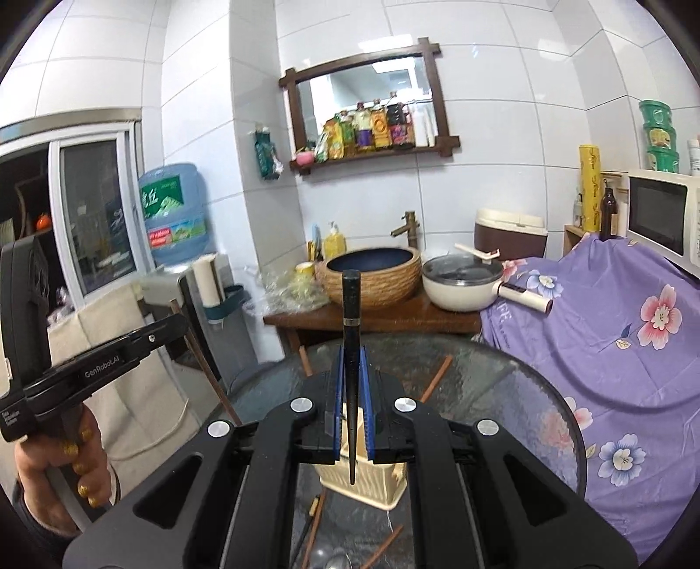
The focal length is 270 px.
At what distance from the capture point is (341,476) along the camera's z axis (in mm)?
303

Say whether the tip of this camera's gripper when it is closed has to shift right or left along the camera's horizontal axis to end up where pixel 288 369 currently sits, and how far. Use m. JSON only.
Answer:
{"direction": "left", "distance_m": 0.165}

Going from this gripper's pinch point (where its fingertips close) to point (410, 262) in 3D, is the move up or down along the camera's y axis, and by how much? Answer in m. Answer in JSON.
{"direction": "up", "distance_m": 0.105}

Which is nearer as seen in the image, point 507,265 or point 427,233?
point 507,265

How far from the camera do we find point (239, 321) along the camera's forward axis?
1.12 metres

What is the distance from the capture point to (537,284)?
655 mm

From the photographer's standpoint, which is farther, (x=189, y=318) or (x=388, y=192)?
(x=388, y=192)

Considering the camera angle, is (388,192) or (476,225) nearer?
(476,225)

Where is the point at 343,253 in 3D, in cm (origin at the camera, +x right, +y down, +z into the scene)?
(-2.8, -12.6, 116.2)

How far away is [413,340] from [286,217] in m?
0.80

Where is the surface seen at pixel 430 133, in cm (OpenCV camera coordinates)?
(33.1, -61.0, 94.6)

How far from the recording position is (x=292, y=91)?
1.06 m

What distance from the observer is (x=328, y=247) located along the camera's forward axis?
1247 millimetres

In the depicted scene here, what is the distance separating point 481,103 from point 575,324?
94.2 cm

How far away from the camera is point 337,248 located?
1248 millimetres

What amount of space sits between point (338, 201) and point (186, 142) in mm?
778

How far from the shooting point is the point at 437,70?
84.5 centimetres

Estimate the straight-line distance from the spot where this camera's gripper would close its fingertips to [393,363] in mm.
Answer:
556

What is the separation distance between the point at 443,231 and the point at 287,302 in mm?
735

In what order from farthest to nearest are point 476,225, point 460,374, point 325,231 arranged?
point 325,231
point 476,225
point 460,374

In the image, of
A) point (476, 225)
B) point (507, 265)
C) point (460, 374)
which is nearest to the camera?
point (460, 374)

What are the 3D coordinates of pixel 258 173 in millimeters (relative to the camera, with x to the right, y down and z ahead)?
(-371, -445, 991)

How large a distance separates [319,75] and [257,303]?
109.5cm

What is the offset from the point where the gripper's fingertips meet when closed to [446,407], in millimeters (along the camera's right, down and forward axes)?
(193, 215, 347)

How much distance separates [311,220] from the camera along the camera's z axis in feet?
4.31

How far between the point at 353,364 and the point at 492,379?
53.8 centimetres

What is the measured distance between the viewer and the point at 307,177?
4.064 ft
